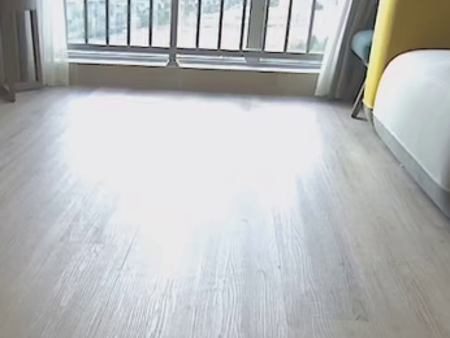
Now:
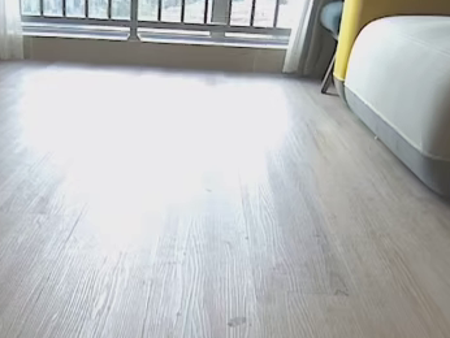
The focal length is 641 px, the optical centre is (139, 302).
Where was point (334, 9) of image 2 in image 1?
[365, 38]
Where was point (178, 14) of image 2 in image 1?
[215, 41]
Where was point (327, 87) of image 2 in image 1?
[357, 112]
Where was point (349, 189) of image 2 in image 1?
[373, 218]
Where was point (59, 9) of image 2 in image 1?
[102, 36]
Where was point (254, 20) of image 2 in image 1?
[288, 45]
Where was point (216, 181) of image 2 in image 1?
[251, 210]
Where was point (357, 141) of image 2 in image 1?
[383, 168]
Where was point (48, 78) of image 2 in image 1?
[93, 105]
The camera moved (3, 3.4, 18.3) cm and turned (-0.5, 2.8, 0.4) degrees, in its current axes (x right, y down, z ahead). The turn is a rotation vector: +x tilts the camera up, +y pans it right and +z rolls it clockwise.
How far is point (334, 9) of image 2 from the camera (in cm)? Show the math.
In image 1: (365, 38)
Lens distortion: small
With the camera's turn undone = (365, 38) rotated by (0.5, -2.8, -0.4) degrees = (329, 34)
Shift in y = 34 - 9 = 25 px
Pixels from centre = 34 - 302 = -268 px
Depth = (focal length * move down - pixels from centre * move ahead) / shift = (641 * 3.4 - (-268) * 18.3) / 25 = (2179.4 - (-4904.4)) / 25 = 7083.8 / 25 = 283.4 cm
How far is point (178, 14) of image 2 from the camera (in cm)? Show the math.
In image 1: (215, 41)
Lens distortion: small
With the camera's turn undone = (215, 41) rotated by (0.5, -2.8, -0.4) degrees = (182, 35)
Shift in y = 35 - 14 = 21 px
Pixels from centre = 35 - 302 = -267 px
Depth = (focal length * move down - pixels from centre * move ahead) / shift = (641 * 3.4 - (-267) * 18.3) / 21 = (2179.4 - (-4886.1)) / 21 = 7065.5 / 21 = 336.5 cm
